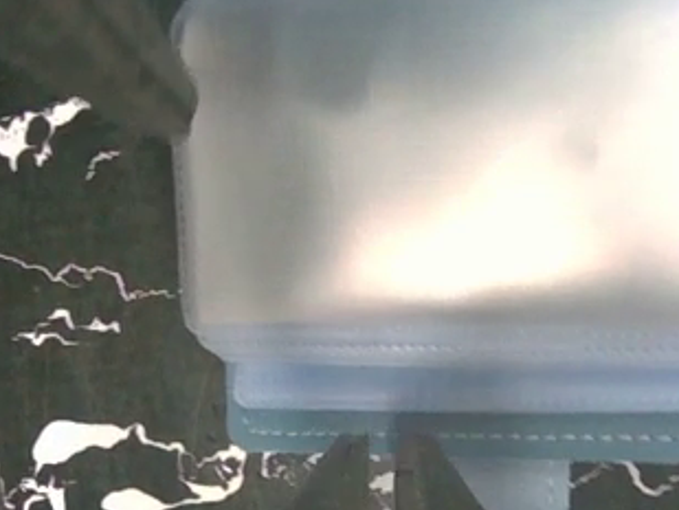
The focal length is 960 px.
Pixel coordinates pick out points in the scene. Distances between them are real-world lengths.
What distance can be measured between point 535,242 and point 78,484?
0.113m

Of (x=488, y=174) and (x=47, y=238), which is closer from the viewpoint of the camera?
(x=488, y=174)

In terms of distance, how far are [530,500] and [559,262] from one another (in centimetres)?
4.2

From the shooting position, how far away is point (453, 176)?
149 mm

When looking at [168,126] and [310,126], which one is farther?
[310,126]

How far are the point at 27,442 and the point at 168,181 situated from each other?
0.067m

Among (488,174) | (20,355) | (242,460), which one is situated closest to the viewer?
(488,174)

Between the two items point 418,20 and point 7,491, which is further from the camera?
point 7,491

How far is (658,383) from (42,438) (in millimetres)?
129

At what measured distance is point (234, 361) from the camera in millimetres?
177

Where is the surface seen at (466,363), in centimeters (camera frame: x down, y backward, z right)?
(1.8, -15.3, 2.1)

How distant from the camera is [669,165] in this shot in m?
0.135

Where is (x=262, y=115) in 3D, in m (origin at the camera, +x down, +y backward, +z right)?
(-0.023, -0.164, -0.013)

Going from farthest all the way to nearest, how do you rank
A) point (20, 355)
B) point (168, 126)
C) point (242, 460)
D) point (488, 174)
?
point (20, 355)
point (242, 460)
point (488, 174)
point (168, 126)

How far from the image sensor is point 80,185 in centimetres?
19.5

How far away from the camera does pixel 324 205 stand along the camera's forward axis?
0.160 metres

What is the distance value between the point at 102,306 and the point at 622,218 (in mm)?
106

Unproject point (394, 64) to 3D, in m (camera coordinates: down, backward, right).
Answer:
(-0.030, -0.154, 0.009)

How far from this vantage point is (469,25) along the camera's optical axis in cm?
14.9

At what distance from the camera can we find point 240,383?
177mm

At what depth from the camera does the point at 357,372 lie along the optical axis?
16.3 centimetres

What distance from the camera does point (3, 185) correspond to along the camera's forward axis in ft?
0.667
